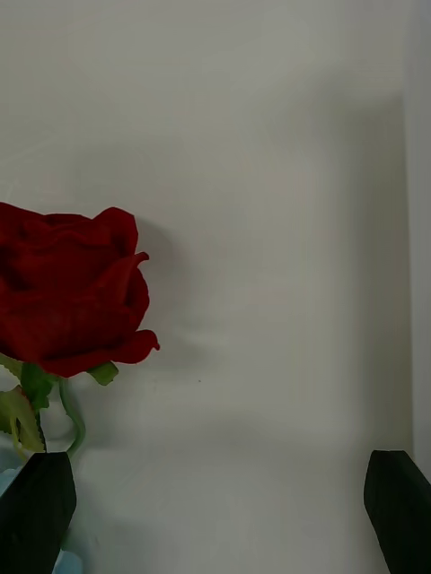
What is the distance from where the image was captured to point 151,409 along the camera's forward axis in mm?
195

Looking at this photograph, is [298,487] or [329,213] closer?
[329,213]

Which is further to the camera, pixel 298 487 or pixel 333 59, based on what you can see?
pixel 298 487

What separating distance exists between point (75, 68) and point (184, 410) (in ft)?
0.592

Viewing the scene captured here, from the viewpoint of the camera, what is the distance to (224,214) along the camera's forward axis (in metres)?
0.171

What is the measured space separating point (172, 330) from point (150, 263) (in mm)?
37

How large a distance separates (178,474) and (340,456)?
9.1cm

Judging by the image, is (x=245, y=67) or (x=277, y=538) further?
(x=277, y=538)

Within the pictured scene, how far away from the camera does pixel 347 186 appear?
162 millimetres

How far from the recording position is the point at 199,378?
0.189 metres

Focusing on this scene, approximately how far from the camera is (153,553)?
21.5 cm

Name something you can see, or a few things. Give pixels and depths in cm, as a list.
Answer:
- rose (67,300): 12.8 cm

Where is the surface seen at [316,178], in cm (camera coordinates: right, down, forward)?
(4.9, -5.1, 16.3)

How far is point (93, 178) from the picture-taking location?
175mm

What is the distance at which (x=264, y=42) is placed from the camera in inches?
6.08

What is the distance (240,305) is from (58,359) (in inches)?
3.42

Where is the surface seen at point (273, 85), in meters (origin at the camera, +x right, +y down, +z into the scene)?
(0.028, -0.091, 0.157)

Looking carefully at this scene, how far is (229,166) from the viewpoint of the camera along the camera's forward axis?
166 mm
